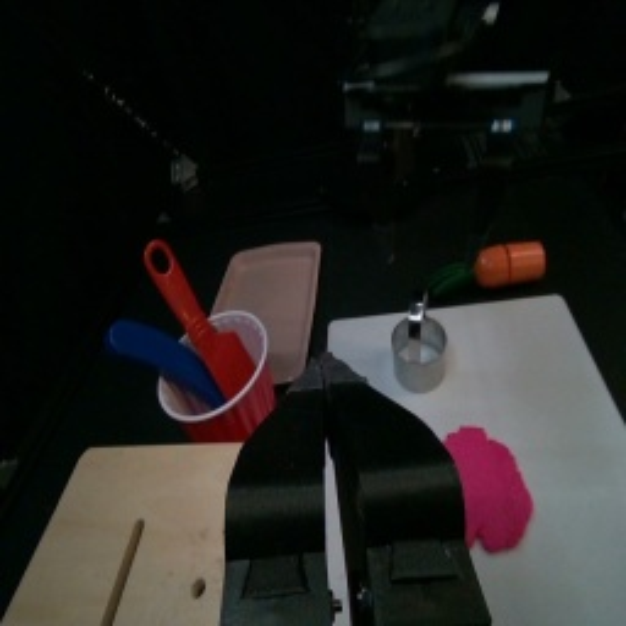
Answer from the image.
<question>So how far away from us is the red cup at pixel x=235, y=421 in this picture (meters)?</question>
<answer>0.315 meters.</answer>
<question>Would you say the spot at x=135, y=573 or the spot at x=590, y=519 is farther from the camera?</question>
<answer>The spot at x=590, y=519.</answer>
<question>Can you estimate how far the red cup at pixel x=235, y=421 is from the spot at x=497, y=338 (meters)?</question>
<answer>0.295 meters.</answer>
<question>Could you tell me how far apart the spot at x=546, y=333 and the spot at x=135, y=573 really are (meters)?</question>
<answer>0.420 meters.</answer>
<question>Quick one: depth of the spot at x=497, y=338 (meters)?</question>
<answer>0.425 meters.</answer>
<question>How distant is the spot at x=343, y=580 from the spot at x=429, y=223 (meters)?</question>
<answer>0.410 meters.</answer>
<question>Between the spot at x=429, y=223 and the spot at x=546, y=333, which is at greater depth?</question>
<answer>The spot at x=429, y=223.</answer>
